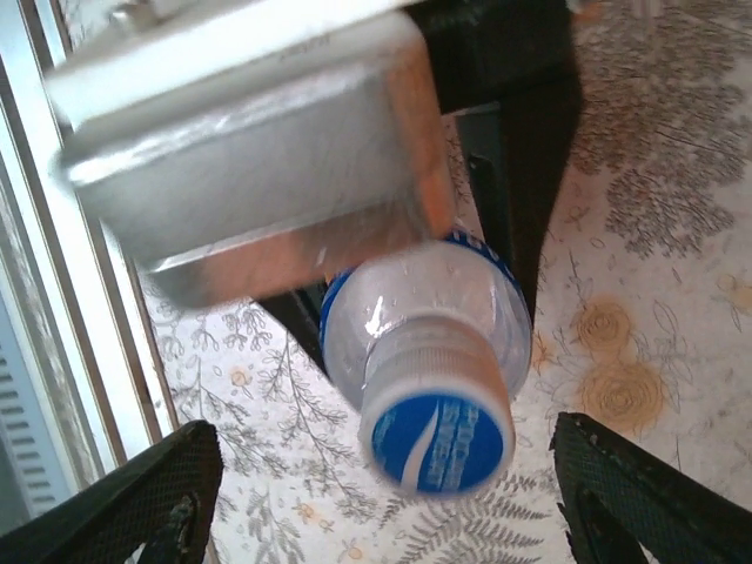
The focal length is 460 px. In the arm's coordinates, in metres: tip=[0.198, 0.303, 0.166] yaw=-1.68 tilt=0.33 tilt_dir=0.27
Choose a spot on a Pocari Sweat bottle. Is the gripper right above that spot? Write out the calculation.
Pocari Sweat bottle: at (427, 337)
Going straight down, the gripper lands at: (387, 439)
Gap right in the image: about 0.008 m
Gap up in the image: about 0.020 m
Image right, in the arm's axes = (cos(yaw), sin(yaw)) = (cos(-1.68), sin(-1.68)) = (-0.109, -0.994)
Image up, in the arm's axes = (-sin(yaw), cos(yaw)) = (0.994, -0.109)
Move = gap right * image right + gap up * image up = 0.008 * (-0.109, -0.994) + 0.020 * (0.994, -0.109) = (0.019, -0.010) m
New position = tip + move = (0.198, 0.303) + (0.019, -0.010) = (0.217, 0.293) m
Length of the move = sqrt(0.019^2 + (-0.010)^2) = 0.021 m
Lined up (within 0.02 m)? 0.021 >= 0.02, so no
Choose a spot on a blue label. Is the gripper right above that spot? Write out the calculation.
Blue label: at (437, 443)
Going straight down, the gripper lands at: (387, 439)
Gap right in the image: about 0.010 m
Gap up in the image: about 0.005 m
Image right, in the arm's axes = (cos(yaw), sin(yaw)) = (cos(-1.68), sin(-1.68)) = (-0.109, -0.994)
Image up, in the arm's axes = (-sin(yaw), cos(yaw)) = (0.994, -0.109)
Move = gap right * image right + gap up * image up = 0.010 * (-0.109, -0.994) + 0.005 * (0.994, -0.109) = (0.004, -0.010) m
New position = tip + move = (0.198, 0.303) + (0.004, -0.010) = (0.202, 0.293) m
Length of the move = sqrt(0.004^2 + (-0.010)^2) = 0.011 m
Lined up (within 0.02 m)? 0.011 < 0.02, so yes
